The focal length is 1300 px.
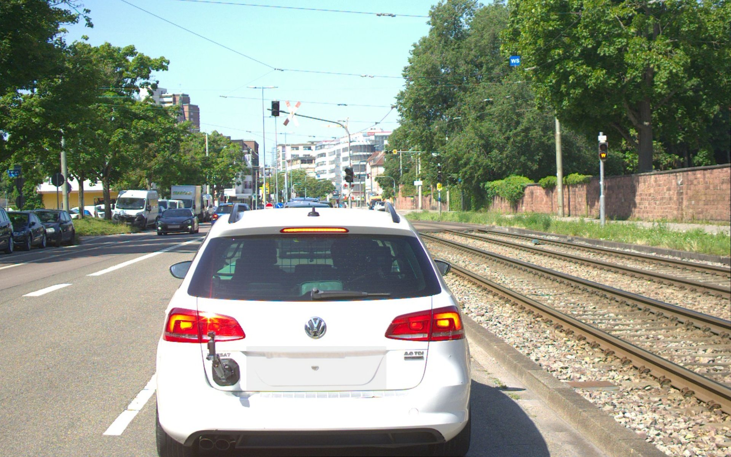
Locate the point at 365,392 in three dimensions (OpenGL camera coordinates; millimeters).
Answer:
(11, -798, -6201)

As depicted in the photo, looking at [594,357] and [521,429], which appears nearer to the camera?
[521,429]

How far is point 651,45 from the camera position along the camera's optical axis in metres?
53.3

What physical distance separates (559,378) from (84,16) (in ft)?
158

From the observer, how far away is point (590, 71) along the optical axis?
53.9 m

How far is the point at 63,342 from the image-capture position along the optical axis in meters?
13.7

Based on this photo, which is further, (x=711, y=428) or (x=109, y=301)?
(x=109, y=301)

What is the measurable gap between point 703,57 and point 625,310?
38.0 m

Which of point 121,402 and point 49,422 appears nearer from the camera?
point 49,422

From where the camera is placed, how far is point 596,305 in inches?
711

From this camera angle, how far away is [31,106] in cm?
5267

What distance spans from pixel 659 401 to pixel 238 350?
4.41 metres

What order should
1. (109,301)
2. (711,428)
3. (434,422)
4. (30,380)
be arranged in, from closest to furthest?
(434,422)
(711,428)
(30,380)
(109,301)

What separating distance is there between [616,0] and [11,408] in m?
55.1

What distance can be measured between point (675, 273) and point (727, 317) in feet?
28.6

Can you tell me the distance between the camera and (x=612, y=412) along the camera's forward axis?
8860 millimetres

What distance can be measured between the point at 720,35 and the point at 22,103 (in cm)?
2817

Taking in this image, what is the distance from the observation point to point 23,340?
13915 millimetres

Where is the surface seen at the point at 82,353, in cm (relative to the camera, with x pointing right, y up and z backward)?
(-275, -126, -1278)

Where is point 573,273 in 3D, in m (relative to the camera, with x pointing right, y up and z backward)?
(4.13, -0.96, -25.67)

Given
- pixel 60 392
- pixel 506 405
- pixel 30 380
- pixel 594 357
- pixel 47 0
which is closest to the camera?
pixel 506 405

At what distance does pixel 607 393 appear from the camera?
962 centimetres

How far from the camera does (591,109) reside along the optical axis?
5564cm
